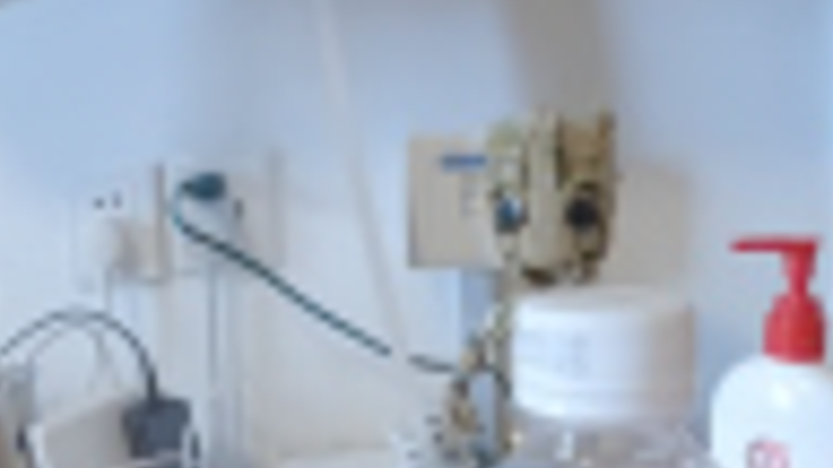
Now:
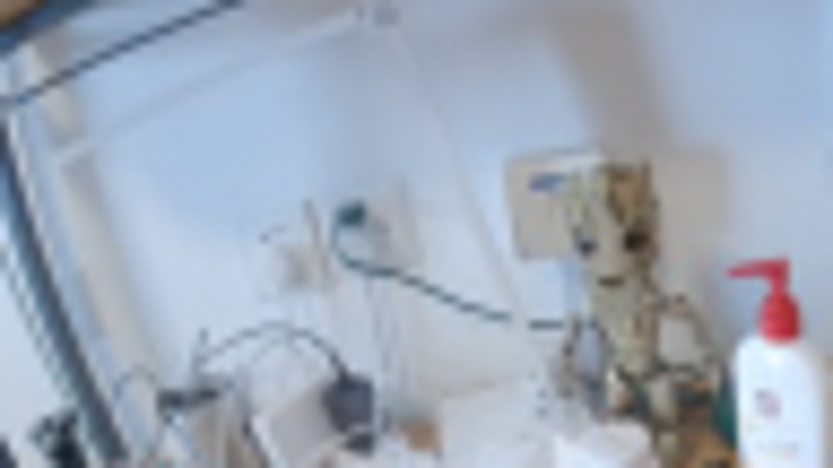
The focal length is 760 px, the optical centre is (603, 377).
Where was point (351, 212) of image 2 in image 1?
[206, 184]
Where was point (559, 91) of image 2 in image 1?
[496, 60]
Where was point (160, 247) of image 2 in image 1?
out of view
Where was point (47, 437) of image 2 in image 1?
out of view
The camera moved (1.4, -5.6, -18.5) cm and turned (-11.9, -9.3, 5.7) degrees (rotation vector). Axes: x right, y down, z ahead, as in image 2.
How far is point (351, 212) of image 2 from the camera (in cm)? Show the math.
Same point in image 1: (206, 184)
Lens distortion: too large to triangulate
Depth ≈ 63.4 cm
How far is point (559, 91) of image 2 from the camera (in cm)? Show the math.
Same point in image 1: (496, 60)
Lens distortion: too large to triangulate
Depth ≈ 60.8 cm
